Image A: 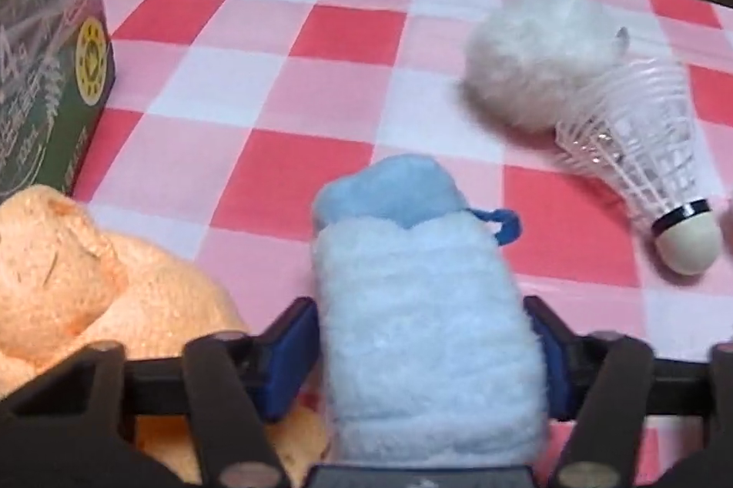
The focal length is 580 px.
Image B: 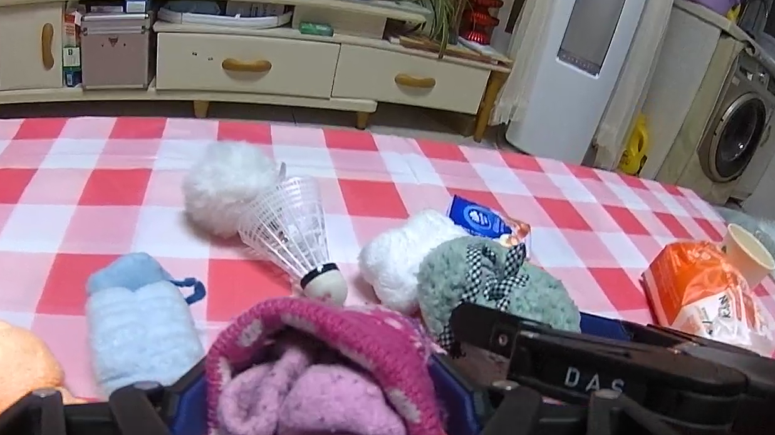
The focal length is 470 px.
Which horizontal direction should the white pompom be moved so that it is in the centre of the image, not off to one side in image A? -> left
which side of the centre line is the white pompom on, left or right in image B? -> left
